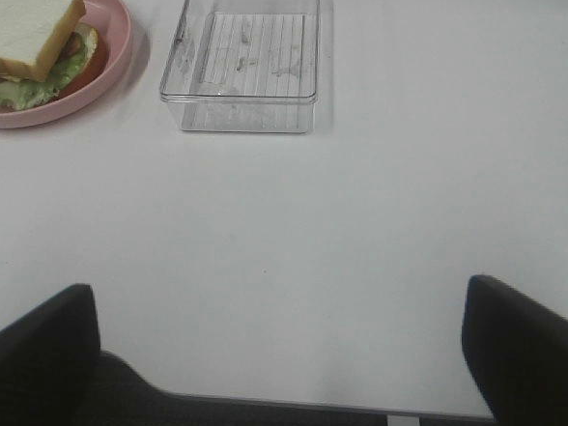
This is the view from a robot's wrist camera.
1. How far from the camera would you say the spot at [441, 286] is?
34.7 centimetres
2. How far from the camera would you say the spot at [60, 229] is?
38.4 centimetres
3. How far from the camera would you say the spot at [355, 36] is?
49.0 centimetres
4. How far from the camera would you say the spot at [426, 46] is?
47.6 centimetres
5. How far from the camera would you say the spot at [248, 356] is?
32.7 centimetres
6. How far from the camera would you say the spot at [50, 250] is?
37.5 centimetres
